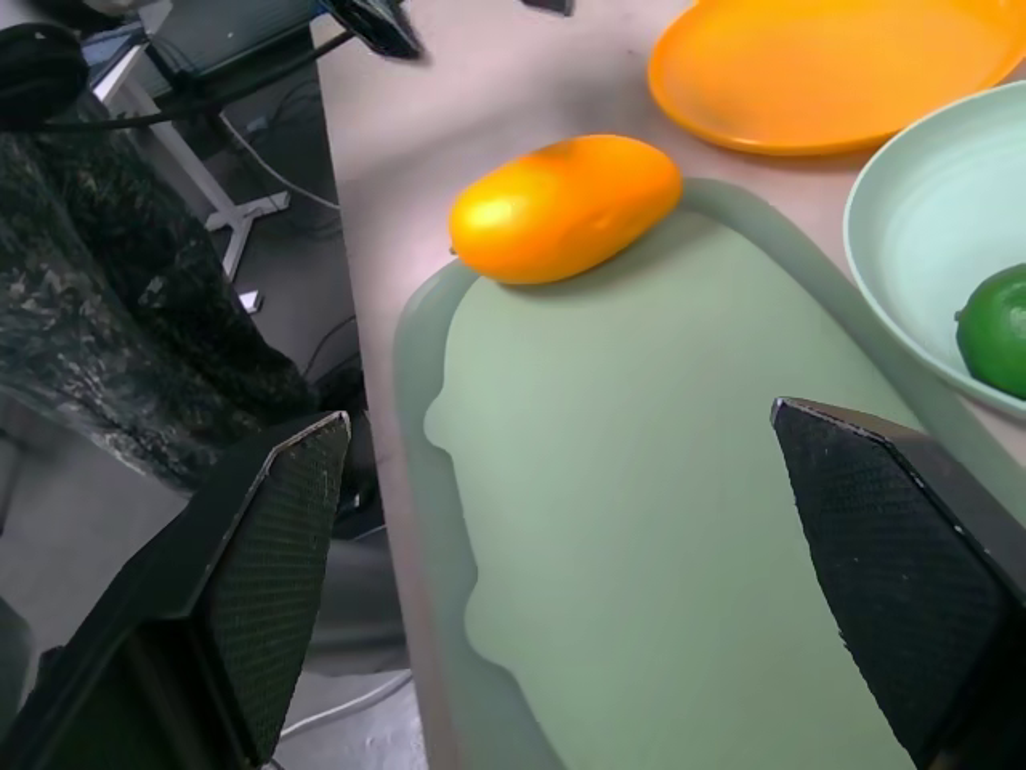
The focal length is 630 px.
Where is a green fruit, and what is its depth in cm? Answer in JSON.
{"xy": [991, 321], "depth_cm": 19.1}
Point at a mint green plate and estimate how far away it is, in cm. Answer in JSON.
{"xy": [935, 220], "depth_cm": 26.0}
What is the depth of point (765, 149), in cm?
30.8
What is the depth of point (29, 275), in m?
0.61
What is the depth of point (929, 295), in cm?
24.4
